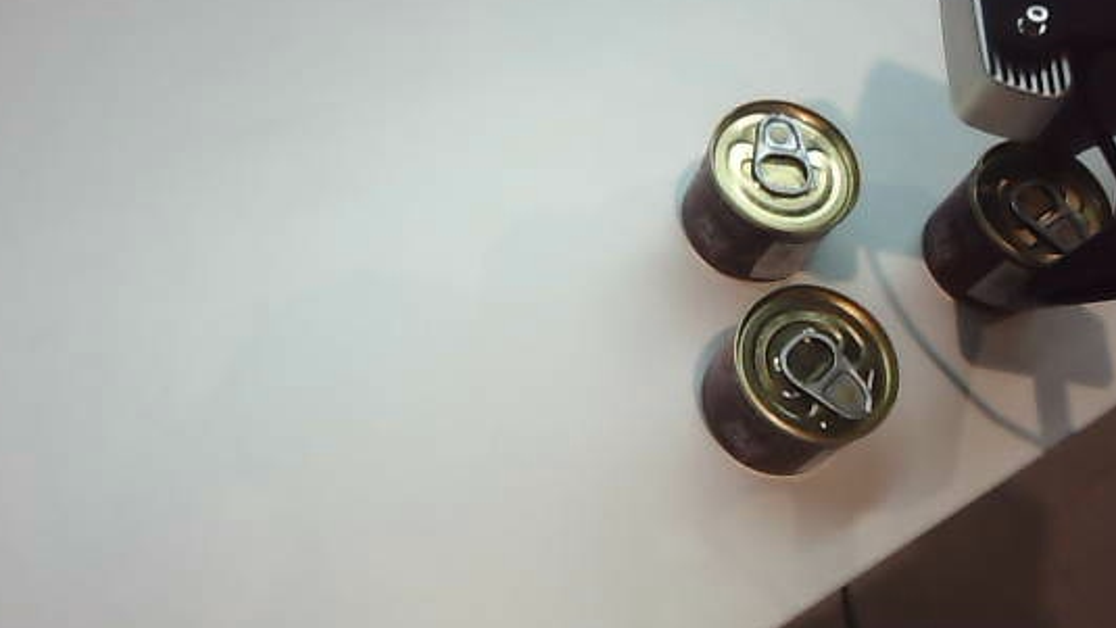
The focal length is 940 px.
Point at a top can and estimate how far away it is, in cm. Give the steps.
Position in the image: (785, 165)
Edges: (714, 133), (854, 203)
Span in pixels = √((854 - 714)² + (203 - 133)²) = 157 px
Physical span ≈ 5.3 cm
Distance = focal length · physical span / span in pixels = 940 · 5.3 / 157 = 31.7 cm
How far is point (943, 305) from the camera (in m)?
0.358
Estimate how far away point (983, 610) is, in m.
1.087
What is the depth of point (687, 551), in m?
0.301
